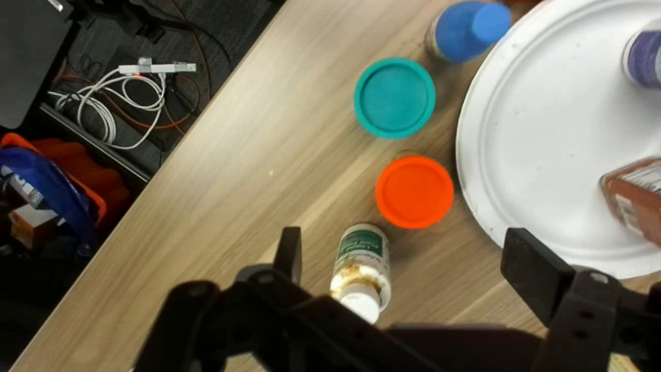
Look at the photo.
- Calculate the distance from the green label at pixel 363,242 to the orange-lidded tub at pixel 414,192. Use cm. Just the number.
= 5.7
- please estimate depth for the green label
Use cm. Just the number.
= 28.6
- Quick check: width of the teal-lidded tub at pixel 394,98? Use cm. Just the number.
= 5.0
